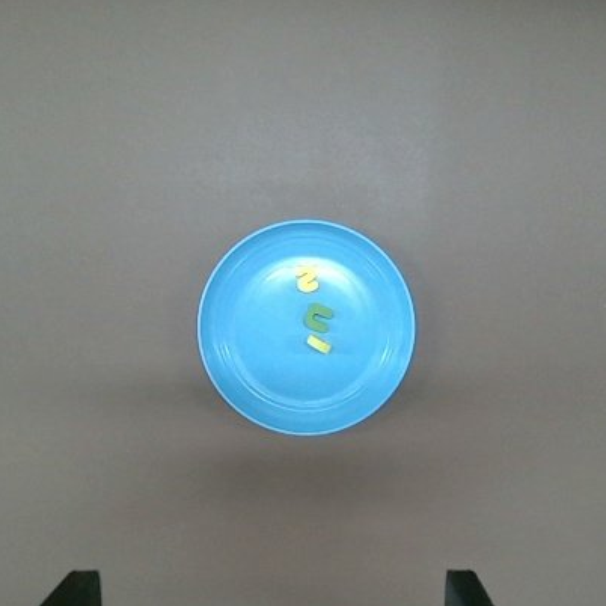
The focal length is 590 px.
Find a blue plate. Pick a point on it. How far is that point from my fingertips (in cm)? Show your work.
Where the fingertips would meet: pixel (275, 583), depth ≈ 16.4 cm
Blue plate: pixel (305, 318), depth ≈ 54.5 cm
Forward = object depth − fingertip depth = 54.5 − 16.4 = 38.1 cm
Right of the fingertips ≈ 0.4 cm
Down from the fingertips ≈ -10.3 cm
Straight-line distance = √(forward² + right² + down²) = √(38.1² + 0.4² + (-10.3)²) = 39.5 cm
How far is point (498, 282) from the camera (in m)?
0.550
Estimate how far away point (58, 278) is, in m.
0.546
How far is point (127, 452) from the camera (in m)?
0.575
